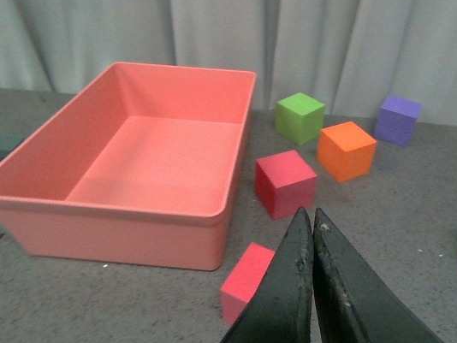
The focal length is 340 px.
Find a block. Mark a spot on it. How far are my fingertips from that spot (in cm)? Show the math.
Where the fingertips would meet: pixel (307, 219), depth: about 10.2 cm
Block: pixel (347, 148), depth: about 48.6 cm
Forward = object depth - fingertip depth = 48.6 - 10.2 = 38.4 cm
Right of the fingertips: about 9.5 cm
Down from the fingertips: about -3.2 cm
Distance = sqrt(forward^2 + right^2 + down^2) = sqrt(38.4^2 + 9.5^2 + (-3.2)^2) = 39.7 cm
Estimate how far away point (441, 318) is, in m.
0.351
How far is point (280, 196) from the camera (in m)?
0.422
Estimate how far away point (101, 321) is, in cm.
32.8
